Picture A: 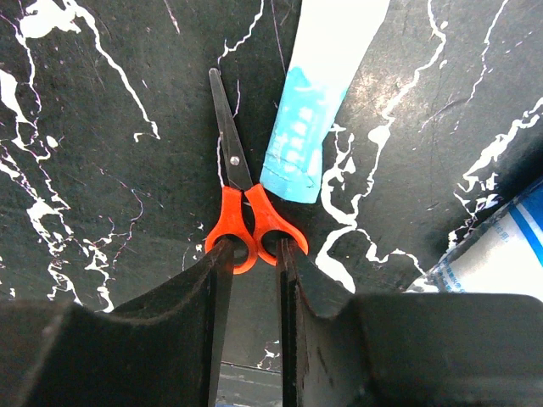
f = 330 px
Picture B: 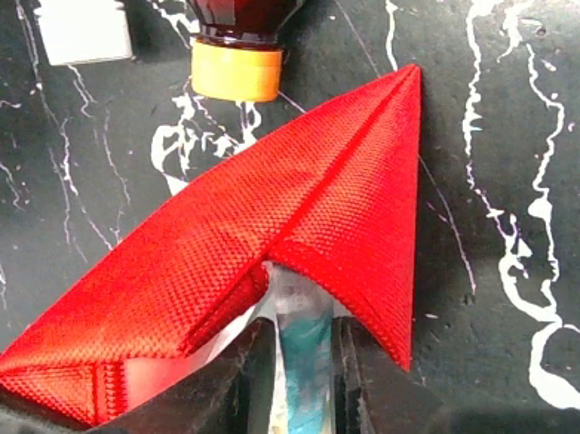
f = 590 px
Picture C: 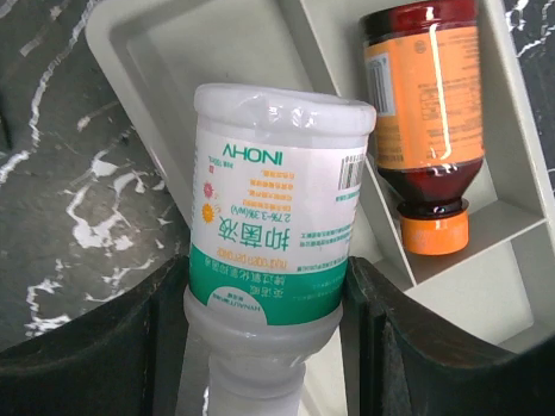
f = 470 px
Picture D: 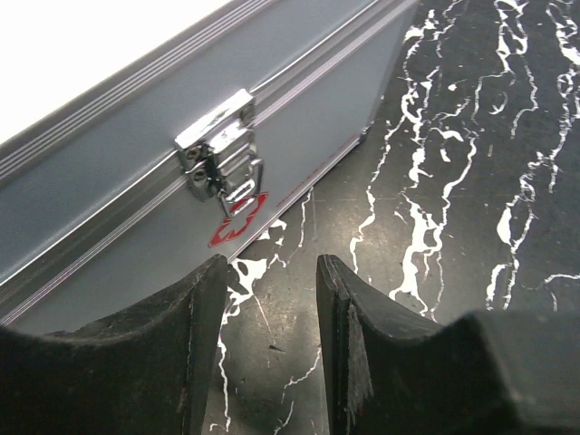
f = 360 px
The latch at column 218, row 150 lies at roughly 11 cm from the camera.
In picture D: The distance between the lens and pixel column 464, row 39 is 31 cm.
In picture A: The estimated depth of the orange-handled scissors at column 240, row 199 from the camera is 13 cm.
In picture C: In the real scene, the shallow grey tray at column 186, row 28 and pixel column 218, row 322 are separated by 12 cm, point to point.
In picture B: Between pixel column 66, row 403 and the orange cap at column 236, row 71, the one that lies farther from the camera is the orange cap at column 236, row 71.
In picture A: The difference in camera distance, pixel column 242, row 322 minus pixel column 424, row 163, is 7 cm.
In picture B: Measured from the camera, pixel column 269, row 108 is 22 cm away.
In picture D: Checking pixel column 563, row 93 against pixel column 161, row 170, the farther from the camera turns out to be pixel column 563, row 93.
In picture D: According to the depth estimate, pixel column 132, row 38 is 8 cm from the camera.
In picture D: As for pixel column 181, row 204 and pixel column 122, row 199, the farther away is pixel column 181, row 204.
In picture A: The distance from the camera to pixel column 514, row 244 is 11 cm.
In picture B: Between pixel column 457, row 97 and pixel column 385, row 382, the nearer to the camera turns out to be pixel column 385, row 382.
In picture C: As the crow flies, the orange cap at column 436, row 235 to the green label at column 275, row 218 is 11 cm.
